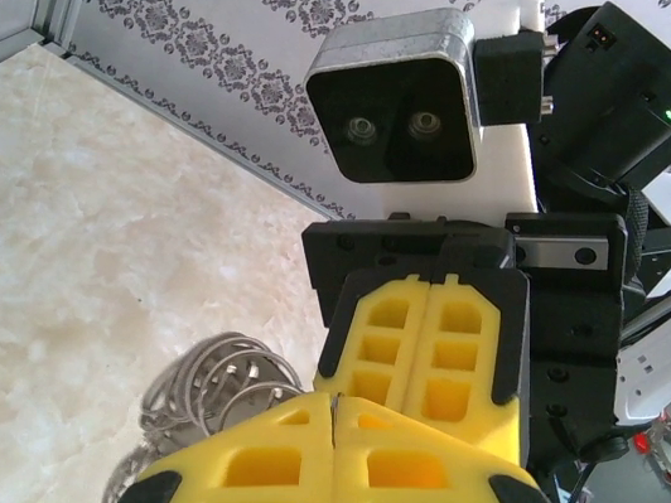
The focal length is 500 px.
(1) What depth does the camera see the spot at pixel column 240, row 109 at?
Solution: 28 inches
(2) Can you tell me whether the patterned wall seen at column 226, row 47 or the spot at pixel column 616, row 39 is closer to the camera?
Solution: the spot at pixel column 616, row 39
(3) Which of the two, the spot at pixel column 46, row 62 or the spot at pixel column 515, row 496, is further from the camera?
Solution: the spot at pixel column 46, row 62
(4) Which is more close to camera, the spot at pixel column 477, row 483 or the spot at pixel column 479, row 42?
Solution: the spot at pixel column 477, row 483
